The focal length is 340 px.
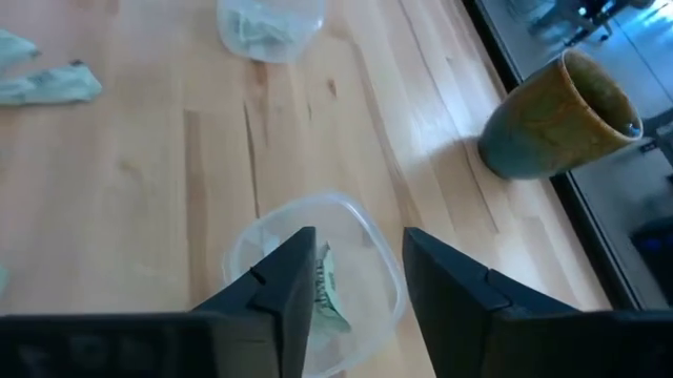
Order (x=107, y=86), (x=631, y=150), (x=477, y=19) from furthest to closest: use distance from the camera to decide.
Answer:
(x=631, y=150) → (x=477, y=19) → (x=107, y=86)

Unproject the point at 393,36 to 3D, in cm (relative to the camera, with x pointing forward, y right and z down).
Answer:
(40.0, 6.9, -17.7)

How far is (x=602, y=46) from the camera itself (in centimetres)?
303.5

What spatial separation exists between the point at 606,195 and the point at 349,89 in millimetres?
2366

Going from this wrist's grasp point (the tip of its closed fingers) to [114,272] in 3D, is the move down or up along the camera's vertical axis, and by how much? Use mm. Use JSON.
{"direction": "down", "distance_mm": 26}

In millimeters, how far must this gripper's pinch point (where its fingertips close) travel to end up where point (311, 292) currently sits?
25

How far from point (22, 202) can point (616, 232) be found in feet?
8.05

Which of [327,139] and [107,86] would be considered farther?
[327,139]

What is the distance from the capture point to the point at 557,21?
3.09m

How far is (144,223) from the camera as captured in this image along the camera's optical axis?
7.73 inches

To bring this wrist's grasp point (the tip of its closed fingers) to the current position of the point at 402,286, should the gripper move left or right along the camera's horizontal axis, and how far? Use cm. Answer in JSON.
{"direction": "right", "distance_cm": 3.9}

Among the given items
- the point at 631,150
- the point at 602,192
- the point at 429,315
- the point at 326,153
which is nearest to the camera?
the point at 429,315

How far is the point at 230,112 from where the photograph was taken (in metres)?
0.26

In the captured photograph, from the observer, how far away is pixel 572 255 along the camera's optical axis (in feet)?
1.16

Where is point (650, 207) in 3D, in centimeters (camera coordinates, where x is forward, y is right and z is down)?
(221.7, 206.2, 12.9)

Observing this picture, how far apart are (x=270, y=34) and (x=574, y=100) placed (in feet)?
0.80

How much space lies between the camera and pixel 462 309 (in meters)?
0.07

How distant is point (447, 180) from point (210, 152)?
0.697ft

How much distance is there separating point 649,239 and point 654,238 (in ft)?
0.07

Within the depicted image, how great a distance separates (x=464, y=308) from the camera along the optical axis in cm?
6.8

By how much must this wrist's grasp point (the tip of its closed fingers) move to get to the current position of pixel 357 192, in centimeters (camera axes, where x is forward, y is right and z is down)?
(16.3, 0.7, -1.5)

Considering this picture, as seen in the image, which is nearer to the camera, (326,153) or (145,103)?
(145,103)

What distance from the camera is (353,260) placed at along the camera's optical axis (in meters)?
0.24

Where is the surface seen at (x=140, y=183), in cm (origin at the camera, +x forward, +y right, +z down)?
(20.5, -11.7, -0.3)

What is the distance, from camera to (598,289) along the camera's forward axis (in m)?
0.34

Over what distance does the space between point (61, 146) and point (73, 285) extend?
8.2 centimetres

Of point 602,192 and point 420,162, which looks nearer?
point 420,162
